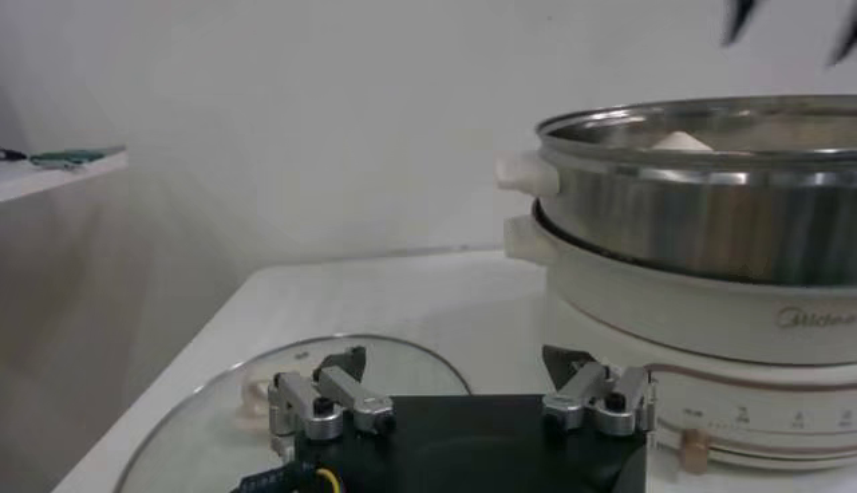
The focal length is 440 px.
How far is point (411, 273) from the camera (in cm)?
64.3
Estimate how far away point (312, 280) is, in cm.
64.7
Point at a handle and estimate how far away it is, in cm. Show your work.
Location: (525, 173)
Opposite edges: (496, 174), (557, 174)
Size in pixels = 557 - 496 = 61 px
Real size ≈ 4.7 cm
Distance from the camera = focal length × real size / size in pixels = 440 × 4.7 / 61 = 33.9 cm
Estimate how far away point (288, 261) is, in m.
0.716
